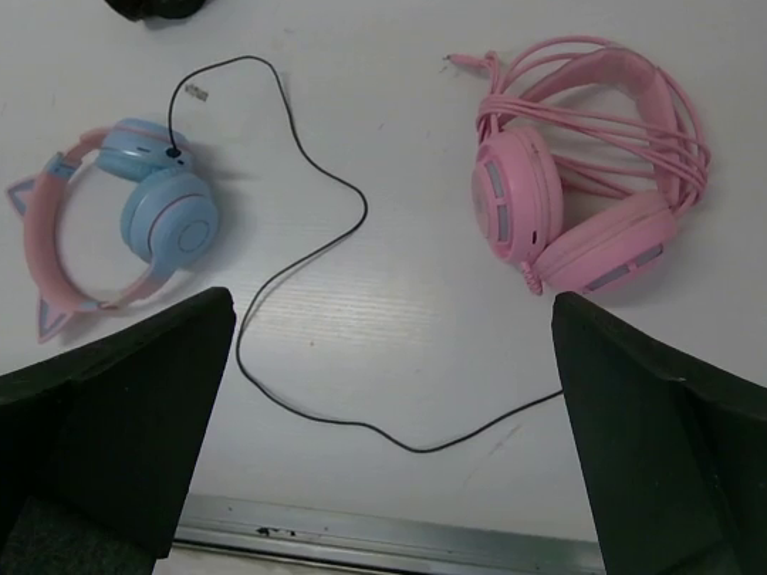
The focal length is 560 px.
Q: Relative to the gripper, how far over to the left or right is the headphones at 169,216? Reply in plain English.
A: It's 0.202 meters to the left.
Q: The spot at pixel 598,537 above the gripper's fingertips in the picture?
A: No.
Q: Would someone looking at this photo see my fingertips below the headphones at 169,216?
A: Yes.
